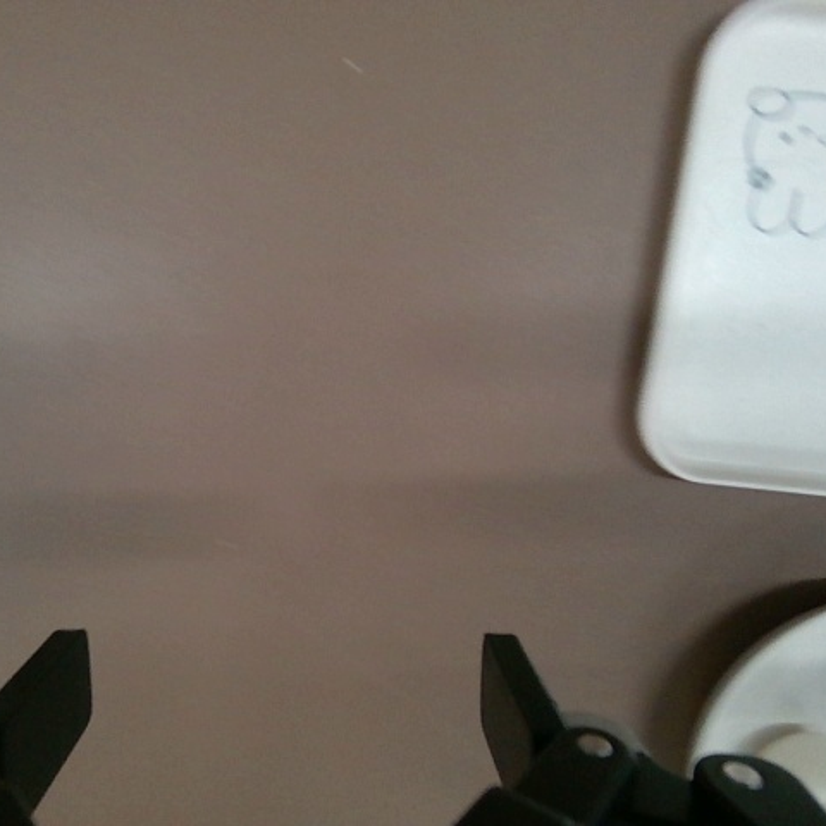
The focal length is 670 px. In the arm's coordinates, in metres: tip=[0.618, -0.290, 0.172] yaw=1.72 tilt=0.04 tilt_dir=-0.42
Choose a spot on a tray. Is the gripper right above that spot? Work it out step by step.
Tray: at (785, 312)
Where the gripper would land: (315, 499)
Offset right in the image ≈ 0.228 m
Offset up in the image ≈ 0.090 m
Image right, in the arm's axes = (cos(yaw), sin(yaw)) = (cos(1.72), sin(1.72)) = (-0.149, 0.989)
Image up, in the arm's axes = (-sin(yaw), cos(yaw)) = (-0.989, -0.149)
Move = offset right * image right + offset up * image up = 0.228 * (-0.149, 0.989) + 0.090 * (-0.989, -0.149) = (-0.123, 0.212) m
Goal = tip + move = (0.618, -0.290) + (-0.123, 0.212) = (0.495, -0.078) m
Distance to move = sqrt((-0.123)^2 + 0.212^2) = 0.245 m
Lined up (within 0.02 m)? 0.245 >= 0.02, so no
